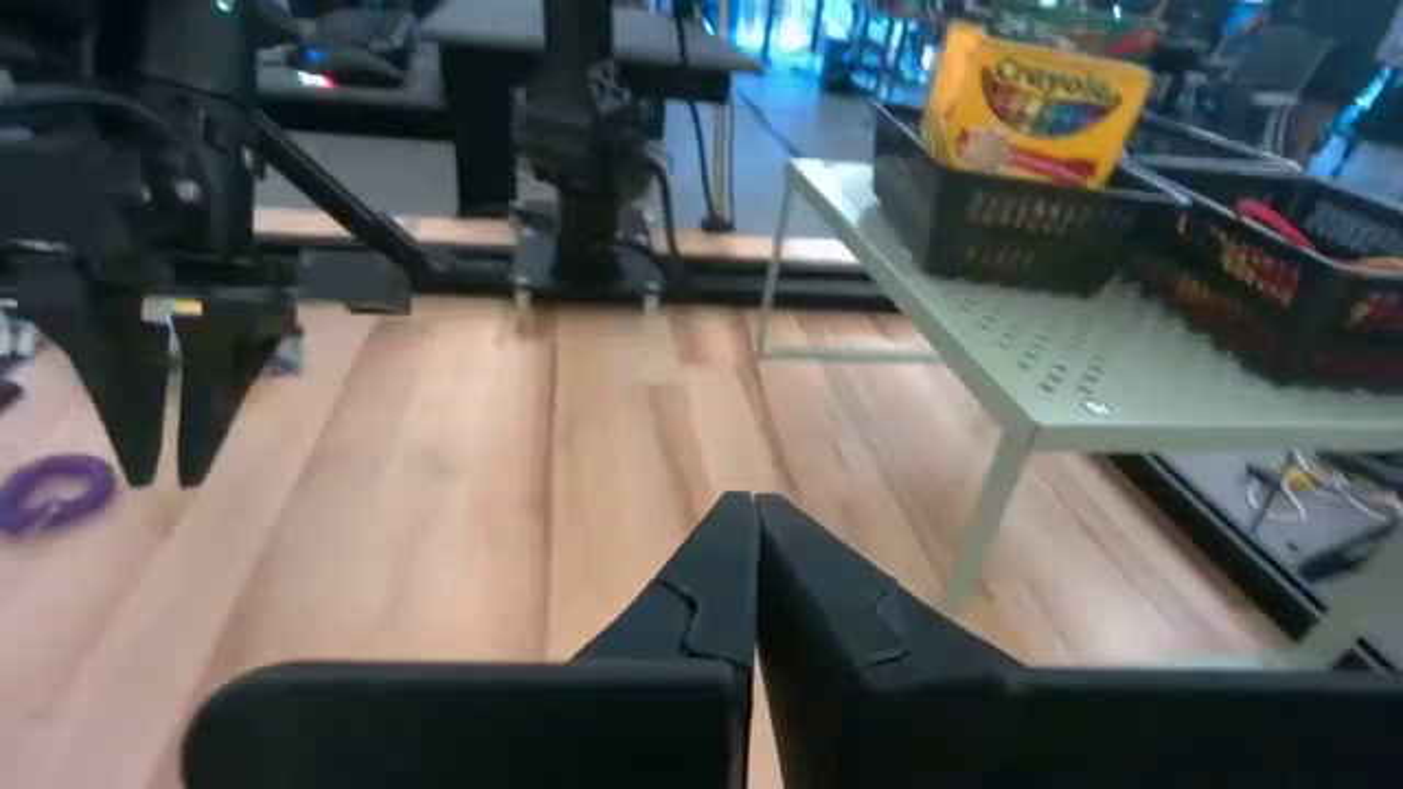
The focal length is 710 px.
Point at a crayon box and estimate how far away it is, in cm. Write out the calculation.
Pixel: (1031, 104)
Edge pixels: (929, 89), (1128, 135)
Size in the image = √((1128 - 929)² + (135 - 89)²) = 204 px
Physical size ≈ 9.5 cm
Distance from the camera = focal length × physical size / size in the image = 710 × 9.5 / 204 = 33.1 cm
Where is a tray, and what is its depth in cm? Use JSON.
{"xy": [998, 211], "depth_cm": 30.7}
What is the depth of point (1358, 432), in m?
0.260
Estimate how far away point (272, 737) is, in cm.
3.4
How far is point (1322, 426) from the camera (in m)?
0.256
